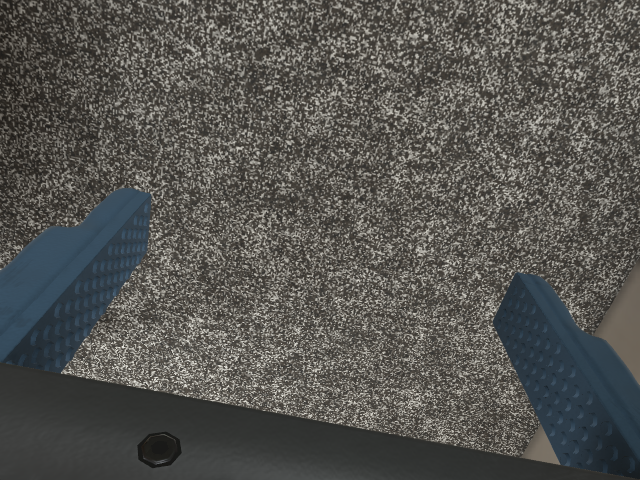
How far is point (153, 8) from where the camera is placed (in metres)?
1.165

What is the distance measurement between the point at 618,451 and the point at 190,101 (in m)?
1.287

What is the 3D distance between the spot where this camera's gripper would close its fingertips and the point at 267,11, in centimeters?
115.3

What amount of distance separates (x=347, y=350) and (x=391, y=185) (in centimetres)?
57.6

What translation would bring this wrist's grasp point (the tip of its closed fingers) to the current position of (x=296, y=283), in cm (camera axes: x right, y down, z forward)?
(-7.4, 12.5, 134.3)

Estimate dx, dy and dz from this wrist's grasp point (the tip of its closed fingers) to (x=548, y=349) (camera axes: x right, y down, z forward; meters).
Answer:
(0.055, 0.021, -0.026)

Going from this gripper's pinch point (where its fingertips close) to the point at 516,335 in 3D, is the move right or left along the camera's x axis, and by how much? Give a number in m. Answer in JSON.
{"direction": "right", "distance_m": 0.053}

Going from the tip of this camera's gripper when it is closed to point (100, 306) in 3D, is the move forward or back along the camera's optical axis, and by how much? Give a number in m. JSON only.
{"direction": "back", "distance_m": 0.033}

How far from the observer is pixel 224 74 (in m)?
1.228

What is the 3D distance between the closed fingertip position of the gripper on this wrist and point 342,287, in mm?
1354

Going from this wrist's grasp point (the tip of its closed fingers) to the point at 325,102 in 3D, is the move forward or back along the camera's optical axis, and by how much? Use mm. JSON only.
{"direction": "forward", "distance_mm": 1101}

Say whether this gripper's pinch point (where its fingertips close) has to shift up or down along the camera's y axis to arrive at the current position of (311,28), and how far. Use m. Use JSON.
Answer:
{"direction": "up", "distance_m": 0.508}

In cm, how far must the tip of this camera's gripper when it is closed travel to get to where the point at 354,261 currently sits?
131.0

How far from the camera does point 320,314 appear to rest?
154.4cm

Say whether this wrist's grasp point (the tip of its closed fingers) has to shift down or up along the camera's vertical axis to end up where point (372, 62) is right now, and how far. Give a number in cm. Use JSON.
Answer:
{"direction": "up", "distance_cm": 43.8}

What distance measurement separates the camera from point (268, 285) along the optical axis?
1501 millimetres

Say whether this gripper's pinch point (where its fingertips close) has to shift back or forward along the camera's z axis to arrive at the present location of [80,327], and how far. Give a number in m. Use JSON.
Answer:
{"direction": "back", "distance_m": 0.043}

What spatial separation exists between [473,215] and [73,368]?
1.377 metres

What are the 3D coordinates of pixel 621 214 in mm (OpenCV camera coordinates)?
(834, -71, 1373)

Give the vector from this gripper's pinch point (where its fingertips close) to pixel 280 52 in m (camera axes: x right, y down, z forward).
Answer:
(-0.099, -0.460, 1.050)
